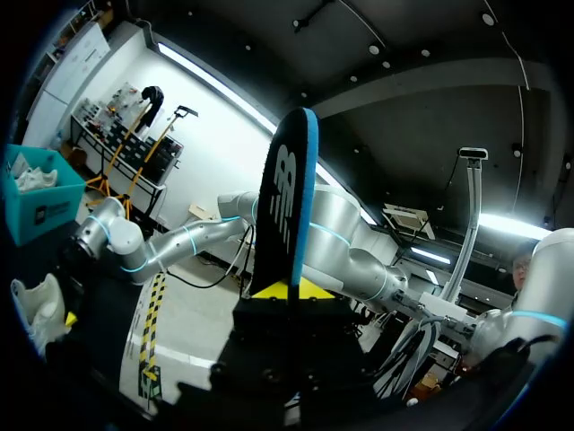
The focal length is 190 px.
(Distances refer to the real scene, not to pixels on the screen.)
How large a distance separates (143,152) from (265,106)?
2.046 m

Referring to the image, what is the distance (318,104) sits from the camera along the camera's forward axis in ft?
7.740

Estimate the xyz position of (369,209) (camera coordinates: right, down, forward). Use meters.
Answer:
(1.748, -0.046, 3.986)

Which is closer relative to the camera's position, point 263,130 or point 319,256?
point 319,256

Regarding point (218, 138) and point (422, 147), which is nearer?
point (422, 147)

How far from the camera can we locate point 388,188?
11.579 ft

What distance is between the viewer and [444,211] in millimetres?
2672

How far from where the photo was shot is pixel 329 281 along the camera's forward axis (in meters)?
0.317

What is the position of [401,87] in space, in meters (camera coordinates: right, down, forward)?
(1.053, -1.182, 1.282)

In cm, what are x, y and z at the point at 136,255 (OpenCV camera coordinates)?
(-37.8, 10.7, 34.0)

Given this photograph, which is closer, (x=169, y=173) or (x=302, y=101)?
(x=169, y=173)

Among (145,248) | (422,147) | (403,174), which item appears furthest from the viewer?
(403,174)

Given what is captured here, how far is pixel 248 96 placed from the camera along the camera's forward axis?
8.520 ft

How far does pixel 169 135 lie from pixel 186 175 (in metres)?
0.745

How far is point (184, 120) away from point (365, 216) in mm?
4279

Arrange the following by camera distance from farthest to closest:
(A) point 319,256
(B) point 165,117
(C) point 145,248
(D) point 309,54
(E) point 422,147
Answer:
(B) point 165,117 > (E) point 422,147 > (D) point 309,54 > (C) point 145,248 > (A) point 319,256

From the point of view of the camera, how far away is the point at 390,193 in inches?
142.76

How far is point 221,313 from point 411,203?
12.388 ft

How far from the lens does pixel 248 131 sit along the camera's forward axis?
3011 millimetres

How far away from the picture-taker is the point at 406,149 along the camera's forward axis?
92.67 inches

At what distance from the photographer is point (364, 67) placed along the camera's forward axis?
1.581 metres

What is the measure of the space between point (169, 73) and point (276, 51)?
74.45 inches

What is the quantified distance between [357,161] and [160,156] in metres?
3.397
